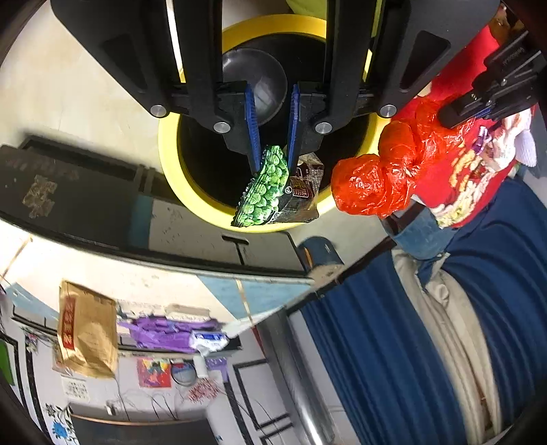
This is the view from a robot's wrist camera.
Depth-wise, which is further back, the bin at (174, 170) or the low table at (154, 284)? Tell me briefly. The low table, I'd say.
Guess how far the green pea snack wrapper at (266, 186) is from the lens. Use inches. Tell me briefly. Roughly 4 inches from the viewpoint.
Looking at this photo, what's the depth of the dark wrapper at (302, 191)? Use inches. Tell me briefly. Around 5 inches.
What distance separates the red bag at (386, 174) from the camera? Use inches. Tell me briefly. 5 inches or so.
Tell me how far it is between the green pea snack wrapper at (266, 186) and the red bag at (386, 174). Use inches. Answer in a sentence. It comes to 4 inches.
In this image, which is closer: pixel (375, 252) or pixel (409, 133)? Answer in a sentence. Pixel (409, 133) is closer.
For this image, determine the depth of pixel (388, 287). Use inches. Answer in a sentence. That's 65 inches.
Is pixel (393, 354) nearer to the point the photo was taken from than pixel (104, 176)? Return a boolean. false
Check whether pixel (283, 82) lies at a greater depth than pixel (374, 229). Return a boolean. false
